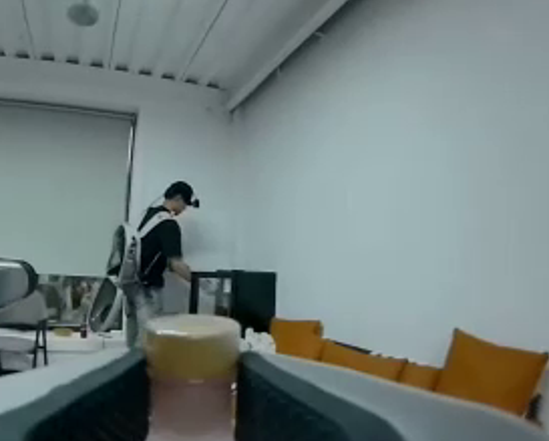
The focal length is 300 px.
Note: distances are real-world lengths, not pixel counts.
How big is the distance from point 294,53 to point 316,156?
103.1 centimetres

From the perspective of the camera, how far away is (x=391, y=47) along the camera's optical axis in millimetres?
1729

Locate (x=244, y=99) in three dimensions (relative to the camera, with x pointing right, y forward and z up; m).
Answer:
(-0.296, 3.271, 1.355)

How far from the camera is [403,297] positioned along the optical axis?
1.65 m

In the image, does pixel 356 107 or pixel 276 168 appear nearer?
pixel 356 107

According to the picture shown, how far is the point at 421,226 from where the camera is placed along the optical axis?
5.246 feet

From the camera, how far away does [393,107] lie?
174.7 cm

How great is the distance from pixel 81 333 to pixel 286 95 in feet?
9.53

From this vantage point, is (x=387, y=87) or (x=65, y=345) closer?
(x=387, y=87)

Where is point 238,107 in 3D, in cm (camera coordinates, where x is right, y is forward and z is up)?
(-38.0, 339.2, 131.1)

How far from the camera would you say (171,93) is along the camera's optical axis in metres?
2.97

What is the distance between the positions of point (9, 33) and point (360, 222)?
10.667 feet

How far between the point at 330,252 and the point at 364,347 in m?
0.65

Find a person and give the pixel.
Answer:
(165, 232)

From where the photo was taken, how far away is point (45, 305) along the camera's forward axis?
2.13 metres

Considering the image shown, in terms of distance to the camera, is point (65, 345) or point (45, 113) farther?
point (45, 113)

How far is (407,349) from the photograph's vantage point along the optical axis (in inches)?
62.35

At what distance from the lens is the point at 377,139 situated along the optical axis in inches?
72.67
